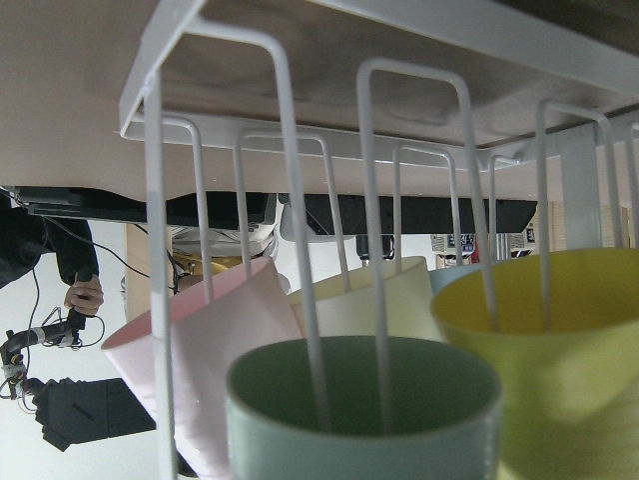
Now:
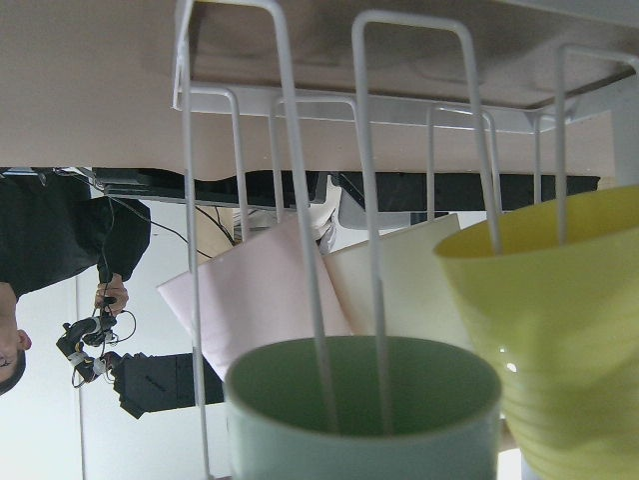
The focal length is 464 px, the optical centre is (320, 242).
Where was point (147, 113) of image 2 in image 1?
[86, 136]
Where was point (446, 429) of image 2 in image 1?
on the gripper
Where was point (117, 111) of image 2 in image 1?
[52, 133]
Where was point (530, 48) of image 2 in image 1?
[498, 96]
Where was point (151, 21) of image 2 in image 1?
[104, 47]
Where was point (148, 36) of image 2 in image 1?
[98, 62]
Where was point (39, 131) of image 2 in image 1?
out of view
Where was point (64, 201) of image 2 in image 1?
out of view
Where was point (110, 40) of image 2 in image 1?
[52, 63]
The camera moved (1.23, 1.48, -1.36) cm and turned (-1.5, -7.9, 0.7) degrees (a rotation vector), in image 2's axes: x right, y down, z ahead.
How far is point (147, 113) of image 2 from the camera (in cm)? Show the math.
Same point in image 1: (86, 136)
Lens distortion: small
Without the rotation = (86, 136) rotated by (1.5, 7.9, -0.7) degrees = (159, 132)
Shift in y = 132 - 113 = 19 px
Pixels from centre = 132 - 242 = -110 px
Depth = (focal length · move down - pixels from centre · move ahead) / shift = (464 · 1.48 - (-110) · (-1.36)) / 19 = (686.72 - 149.6) / 19 = 537.12 / 19 = 28.3 cm
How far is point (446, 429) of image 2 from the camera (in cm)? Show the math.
Same point in image 1: it moves with the camera, so can't triangulate
Depth ≈ 10.0 cm
